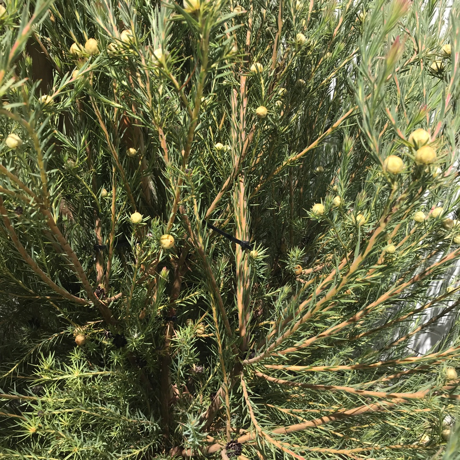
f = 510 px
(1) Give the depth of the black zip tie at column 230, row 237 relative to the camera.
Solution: Depth: 632 mm.
